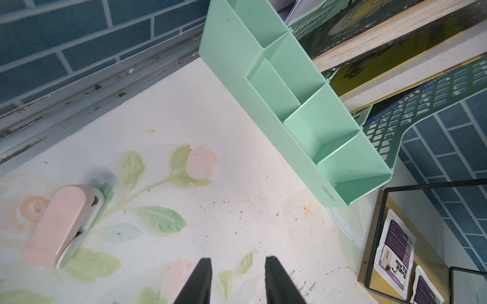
Should the arm shift up or down, in the image from its camera, to be aimed at the mint file organizer at (256, 57)? Answer: up
How far forward must the end effector still travel before its fingertips come level with the mint file organizer at (256, 57), in meters? Answer: about 0.177 meters
how much to nudge the hand left or right for the mint file organizer at (256, 57)
[meters] Answer: right 0.022 meters
